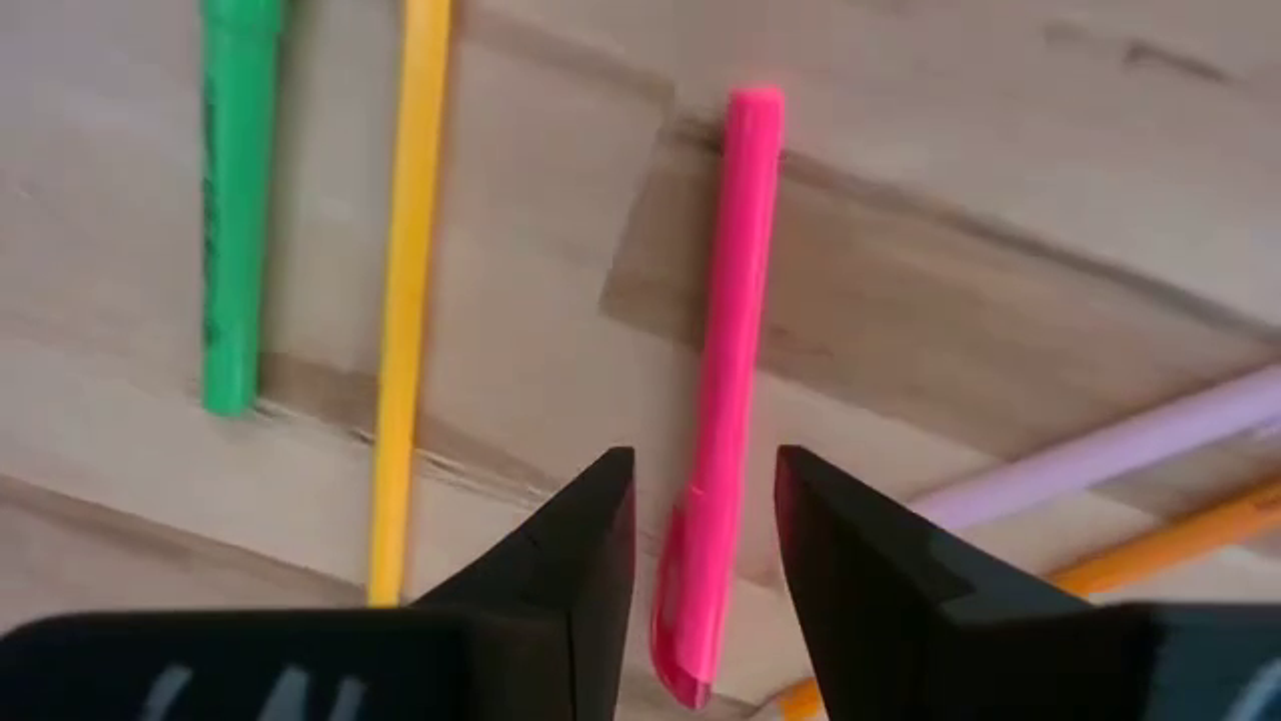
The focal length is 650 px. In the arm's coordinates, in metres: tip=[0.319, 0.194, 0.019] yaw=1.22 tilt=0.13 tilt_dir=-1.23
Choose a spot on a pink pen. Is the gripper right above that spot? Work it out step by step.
Pink pen: pixel (717, 381)
Spot straight below the gripper: (717, 409)
Gap right in the image ≈ 0.000 m
Gap up in the image ≈ 0.006 m
Image right, in the arm's axes = (cos(yaw), sin(yaw)) = (cos(1.22), sin(1.22)) = (0.344, 0.939)
Image up, in the arm's axes = (-sin(yaw), cos(yaw)) = (-0.939, 0.344)
Move = gap right * image right + gap up * image up = 0.000 * (0.344, 0.939) + 0.006 * (-0.939, 0.344) = (-0.006, 0.002) m
Target = tip + move = (0.319, 0.194) + (-0.006, 0.002) = (0.313, 0.196) m
Length of the move = sqrt((-0.006)^2 + 0.002^2) = 0.006 m
Lined up (within 0.02 m)? 0.006 < 0.02, so yes
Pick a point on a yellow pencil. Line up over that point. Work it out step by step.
Yellow pencil: pixel (409, 301)
Spot straight below the gripper: (717, 409)
Gap right in the image ≈ -0.059 m
Gap up in the image ≈ 0.022 m
Image right, in the arm's axes = (cos(yaw), sin(yaw)) = (cos(1.22), sin(1.22)) = (0.344, 0.939)
Image up, in the arm's axes = (-sin(yaw), cos(yaw)) = (-0.939, 0.344)
Move = gap right * image right + gap up * image up = -0.059 * (0.344, 0.939) + 0.022 * (-0.939, 0.344) = (-0.041, -0.048) m
Target = tip + move = (0.319, 0.194) + (-0.041, -0.048) = (0.278, 0.146) m
Length of the move = sqrt((-0.041)^2 + (-0.048)^2) = 0.063 m
Lined up already (within 0.02 m)? 0.063 >= 0.02, so no
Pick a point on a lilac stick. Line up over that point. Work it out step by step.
Lilac stick: pixel (1123, 465)
Spot straight below the gripper: (717, 409)
Gap right in the image ≈ 0.083 m
Gap up in the image ≈ -0.011 m
Image right, in the arm's axes = (cos(yaw), sin(yaw)) = (cos(1.22), sin(1.22)) = (0.344, 0.939)
Image up, in the arm's axes = (-sin(yaw), cos(yaw)) = (-0.939, 0.344)
Move = gap right * image right + gap up * image up = 0.083 * (0.344, 0.939) + (-0.011) * (-0.939, 0.344) = (0.039, 0.074) m
Target = tip + move = (0.319, 0.194) + (0.039, 0.074) = (0.358, 0.268) m
Length of the move = sqrt(0.039^2 + 0.074^2) = 0.084 m
Lined up already (within 0.02 m)? 0.084 >= 0.02, so no
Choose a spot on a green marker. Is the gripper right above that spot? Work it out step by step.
Green marker: pixel (237, 191)
Spot straight below the gripper: (717, 409)
Gap right in the image ≈ -0.084 m
Gap up in the image ≈ 0.044 m
Image right, in the arm's axes = (cos(yaw), sin(yaw)) = (cos(1.22), sin(1.22)) = (0.344, 0.939)
Image up, in the arm's axes = (-sin(yaw), cos(yaw)) = (-0.939, 0.344)
Move = gap right * image right + gap up * image up = -0.084 * (0.344, 0.939) + 0.044 * (-0.939, 0.344) = (-0.070, -0.064) m
Target = tip + move = (0.319, 0.194) + (-0.070, -0.064) = (0.249, 0.130) m
Length of the move = sqrt((-0.070)^2 + (-0.064)^2) = 0.095 m
Lined up (within 0.02 m)? 0.095 >= 0.02, so no
